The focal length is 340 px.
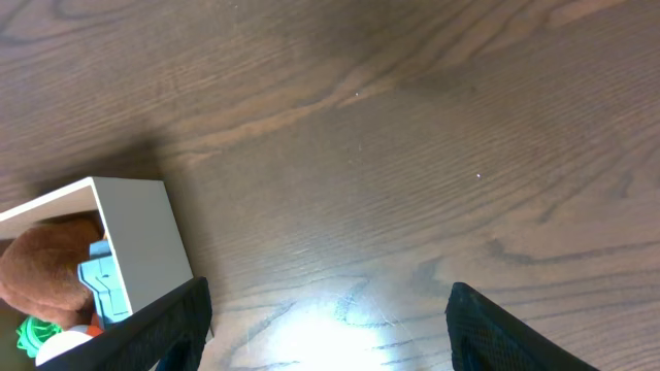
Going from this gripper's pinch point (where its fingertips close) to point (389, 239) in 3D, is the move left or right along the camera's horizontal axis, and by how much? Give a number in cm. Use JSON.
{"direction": "right", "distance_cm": 6.4}

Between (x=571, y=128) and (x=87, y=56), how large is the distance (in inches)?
21.60

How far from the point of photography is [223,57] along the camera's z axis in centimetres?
38.0

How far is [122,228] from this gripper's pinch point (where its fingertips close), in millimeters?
267

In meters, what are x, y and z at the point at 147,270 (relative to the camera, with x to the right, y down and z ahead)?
(-0.164, 0.079, 0.304)

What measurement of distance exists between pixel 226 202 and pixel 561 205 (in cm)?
34.3

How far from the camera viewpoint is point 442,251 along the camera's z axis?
0.336 metres

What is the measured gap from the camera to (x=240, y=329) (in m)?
0.362

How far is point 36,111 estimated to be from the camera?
412 millimetres

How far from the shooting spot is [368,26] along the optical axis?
1.172 ft

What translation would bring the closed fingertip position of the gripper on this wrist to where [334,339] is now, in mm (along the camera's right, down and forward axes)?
(8, 127, 253)

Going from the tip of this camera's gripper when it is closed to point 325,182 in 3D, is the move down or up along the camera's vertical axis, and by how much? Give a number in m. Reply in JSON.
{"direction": "up", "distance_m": 0.036}

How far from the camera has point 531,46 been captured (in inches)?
13.10

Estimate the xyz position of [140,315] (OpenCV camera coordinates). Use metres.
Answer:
(-0.038, 0.027, 0.068)

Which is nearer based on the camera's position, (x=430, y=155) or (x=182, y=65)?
(x=430, y=155)

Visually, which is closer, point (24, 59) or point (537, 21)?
point (537, 21)

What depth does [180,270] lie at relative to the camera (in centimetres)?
35.2

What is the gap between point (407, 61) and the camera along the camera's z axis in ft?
1.148

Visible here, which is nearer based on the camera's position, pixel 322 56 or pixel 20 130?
pixel 322 56

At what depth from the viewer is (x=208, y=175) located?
1.232 ft

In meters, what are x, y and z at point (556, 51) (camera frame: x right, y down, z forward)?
(0.228, -0.132, 0.329)

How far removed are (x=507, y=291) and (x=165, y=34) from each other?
1.533 feet

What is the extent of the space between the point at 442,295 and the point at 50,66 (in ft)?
1.751

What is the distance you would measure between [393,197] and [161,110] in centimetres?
28.3

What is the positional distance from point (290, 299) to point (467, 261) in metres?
0.187

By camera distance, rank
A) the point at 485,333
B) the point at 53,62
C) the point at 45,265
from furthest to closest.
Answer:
the point at 53,62 → the point at 45,265 → the point at 485,333

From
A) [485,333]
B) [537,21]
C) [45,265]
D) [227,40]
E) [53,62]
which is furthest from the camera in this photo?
[53,62]
